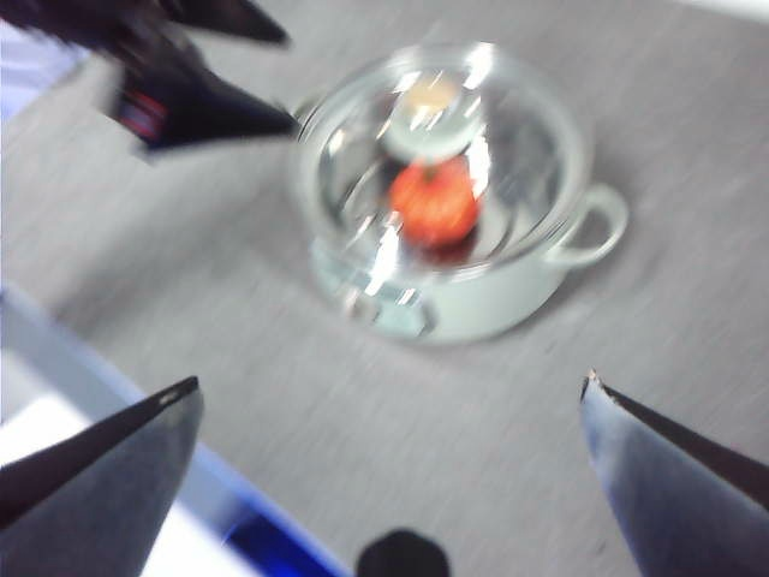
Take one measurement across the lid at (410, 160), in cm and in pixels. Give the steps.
True size: about 24.0 cm
Endpoints: (299, 167), (589, 151)
Apparent size = sqrt((589 - 299)^2 + (167 - 151)^2) = 290 px
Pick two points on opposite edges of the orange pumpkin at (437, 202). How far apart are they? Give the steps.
True size: about 6.6 cm
Endpoints: (398, 212), (473, 193)
Apparent size = sqrt((473 - 398)^2 + (212 - 193)^2) = 77 px
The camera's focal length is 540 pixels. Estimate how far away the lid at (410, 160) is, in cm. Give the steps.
Depth = focal length * true size / apparent size = 540 * 24.0 / 290 = 44.7 cm
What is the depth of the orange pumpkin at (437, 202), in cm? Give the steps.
Depth = focal length * true size / apparent size = 540 * 6.6 / 77 = 46.3 cm
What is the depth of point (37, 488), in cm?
7.8
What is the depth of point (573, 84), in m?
0.639
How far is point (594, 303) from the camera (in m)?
0.505
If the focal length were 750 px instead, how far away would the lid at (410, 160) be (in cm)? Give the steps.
Depth = focal length * true size / apparent size = 750 * 24.0 / 290 = 62.1 cm
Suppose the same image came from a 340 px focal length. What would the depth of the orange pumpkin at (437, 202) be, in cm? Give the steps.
Depth = focal length * true size / apparent size = 340 * 6.6 / 77 = 29.1 cm
